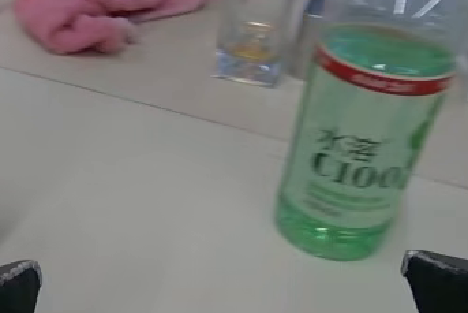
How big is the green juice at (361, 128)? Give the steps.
Actual size ≈ 11.4 cm
Edges: (317, 254), (396, 31)
Apparent size = √((396 - 317)² + (254 - 31)²) = 237 px
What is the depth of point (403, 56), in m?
0.22
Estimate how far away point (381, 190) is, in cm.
25.9
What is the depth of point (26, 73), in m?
0.42
